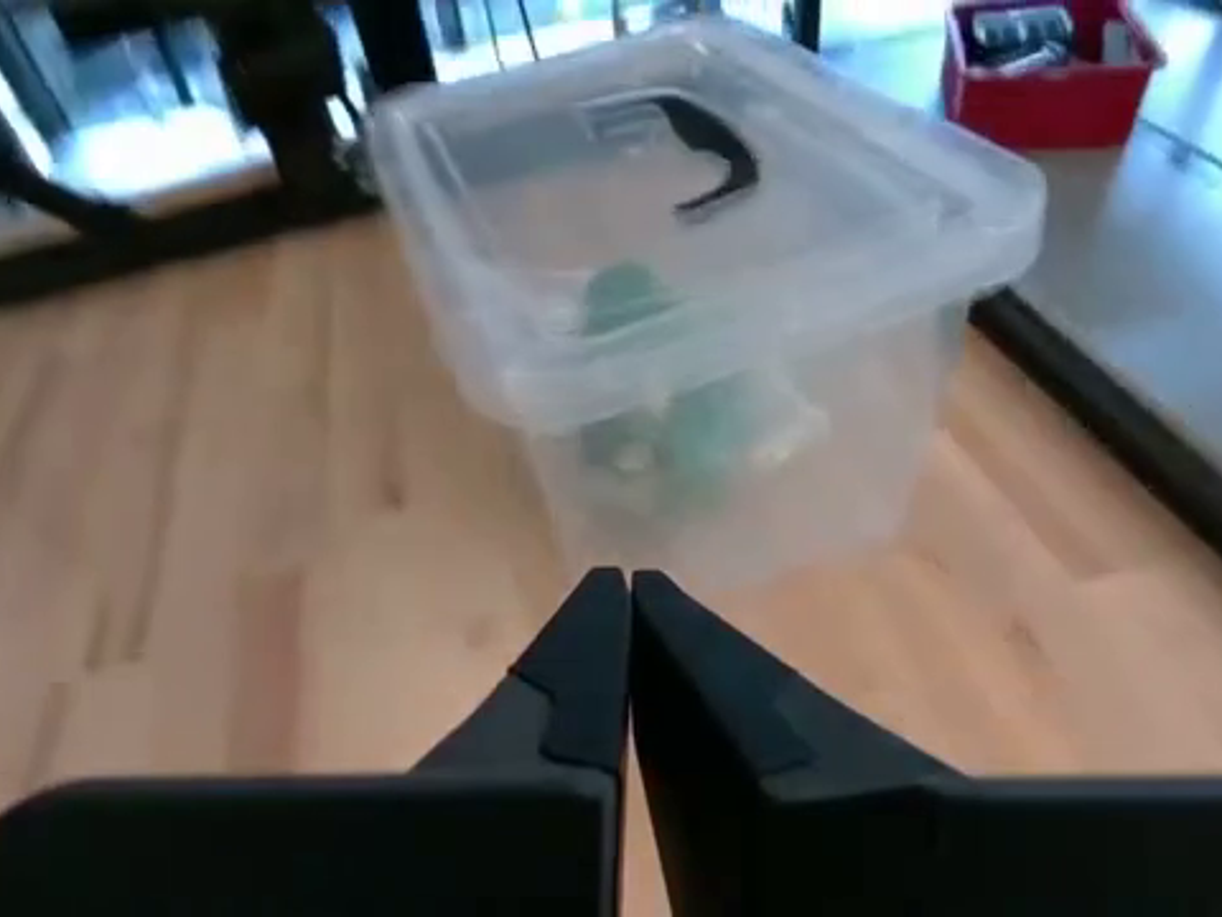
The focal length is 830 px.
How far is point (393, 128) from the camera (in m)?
0.366
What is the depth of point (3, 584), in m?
0.427
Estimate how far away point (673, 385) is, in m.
0.241
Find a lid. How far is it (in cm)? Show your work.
Location: (681, 207)
Opposite edges: (420, 281), (928, 116)
Span in pixels = sqrt((928 - 420)**2 + (281 - 116)**2) = 534 px
True span ~ 19.2 cm
Distance from the camera = focal length * true span / span in pixels = 830 * 19.2 / 534 = 29.8 cm
